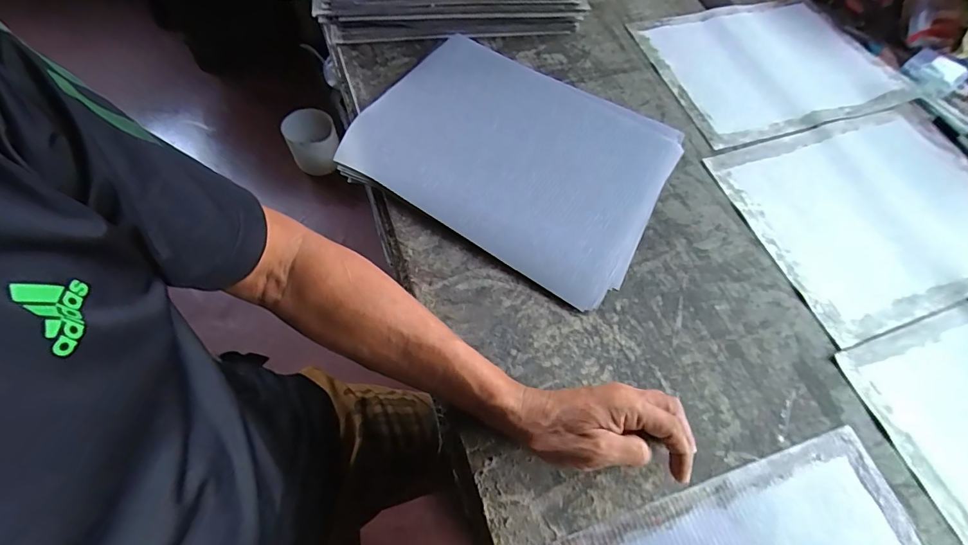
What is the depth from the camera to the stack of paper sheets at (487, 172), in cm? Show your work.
Edge pixels: (364, 109), (638, 246)
Actual size across the view: about 36.2 cm
Size in pixels = sqrt((638 - 364)^2 + (246 - 109)^2) = 306 px
Focal length: about 450 px
Depth = focal length * actual size / size in pixels = 450 * 36.2 / 306 = 53.2 cm
